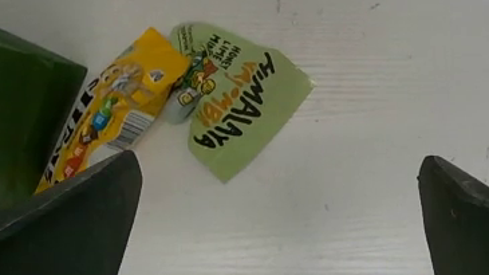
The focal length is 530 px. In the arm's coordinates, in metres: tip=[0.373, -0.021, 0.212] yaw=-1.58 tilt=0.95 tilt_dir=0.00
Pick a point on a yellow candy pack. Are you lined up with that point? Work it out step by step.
Yellow candy pack: at (119, 102)
Where the gripper would land if lowered straight down: (294, 152)
Error right in the image ≈ -0.100 m
Error up in the image ≈ 0.029 m
Image right, in the arm's axes = (cos(yaw), sin(yaw)) = (cos(-1.58), sin(-1.58)) = (-0.009, -1.000)
Image up, in the arm's axes = (-sin(yaw), cos(yaw)) = (1.000, -0.009)
Move = error right * image right + error up * image up = -0.100 * (-0.009, -1.000) + 0.029 * (1.000, -0.009) = (0.030, 0.100) m
Target = tip + move = (0.373, -0.021) + (0.030, 0.100) = (0.403, 0.079) m
Distance to move = sqrt(0.030^2 + 0.100^2) = 0.104 m
Lined up (within 0.02 m)? 0.104 >= 0.02, so no
